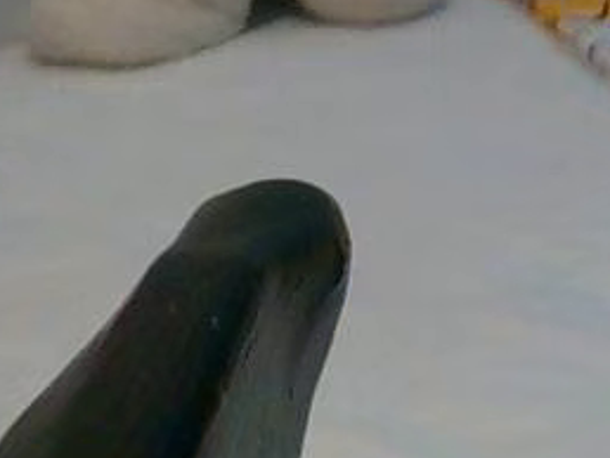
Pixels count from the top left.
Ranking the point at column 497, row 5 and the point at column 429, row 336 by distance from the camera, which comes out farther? The point at column 497, row 5
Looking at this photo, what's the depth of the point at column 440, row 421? 18.2 inches
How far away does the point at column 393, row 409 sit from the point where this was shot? 18.9 inches
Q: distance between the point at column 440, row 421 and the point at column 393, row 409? 1.0 inches
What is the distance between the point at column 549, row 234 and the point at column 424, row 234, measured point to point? 3.2 inches
